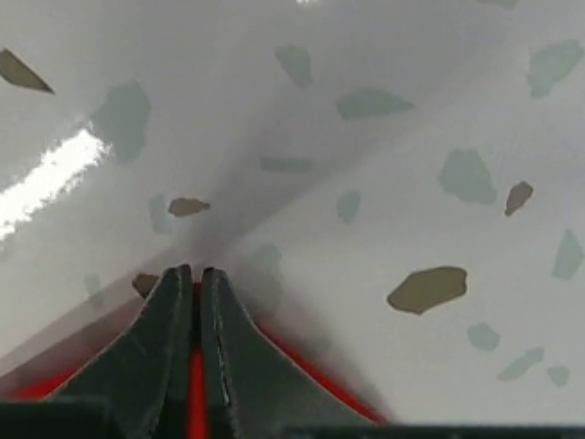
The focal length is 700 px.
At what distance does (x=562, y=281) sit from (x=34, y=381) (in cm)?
13.4

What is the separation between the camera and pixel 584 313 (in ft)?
0.602

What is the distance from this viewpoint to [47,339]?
0.169 metres

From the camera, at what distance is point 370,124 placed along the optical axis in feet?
0.465

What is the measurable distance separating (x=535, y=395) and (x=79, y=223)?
0.133 metres

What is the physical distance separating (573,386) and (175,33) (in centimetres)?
14.6

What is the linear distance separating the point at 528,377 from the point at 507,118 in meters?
0.084

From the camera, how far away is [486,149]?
14.9 centimetres

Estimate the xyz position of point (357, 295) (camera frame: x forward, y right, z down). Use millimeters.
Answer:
(171, 15, 18)

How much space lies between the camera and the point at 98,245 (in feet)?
0.501

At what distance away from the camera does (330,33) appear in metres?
0.129

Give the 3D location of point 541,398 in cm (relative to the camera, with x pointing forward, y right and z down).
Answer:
(20.3, 6.8, 4.9)

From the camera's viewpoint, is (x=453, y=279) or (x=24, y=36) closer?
(x=24, y=36)

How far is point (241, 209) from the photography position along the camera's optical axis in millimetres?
151

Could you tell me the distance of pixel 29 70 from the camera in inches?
4.93

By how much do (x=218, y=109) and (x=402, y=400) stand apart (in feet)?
0.340

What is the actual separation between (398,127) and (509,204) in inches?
1.32

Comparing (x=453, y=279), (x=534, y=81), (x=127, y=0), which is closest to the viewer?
(x=127, y=0)

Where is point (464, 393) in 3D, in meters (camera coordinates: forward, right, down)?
(0.198, 0.046, 0.047)

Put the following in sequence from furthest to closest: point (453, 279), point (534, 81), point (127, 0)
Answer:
point (453, 279)
point (534, 81)
point (127, 0)

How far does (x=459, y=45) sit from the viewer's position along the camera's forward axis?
13.4cm

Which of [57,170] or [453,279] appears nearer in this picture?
[57,170]

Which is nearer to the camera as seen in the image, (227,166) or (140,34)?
(140,34)
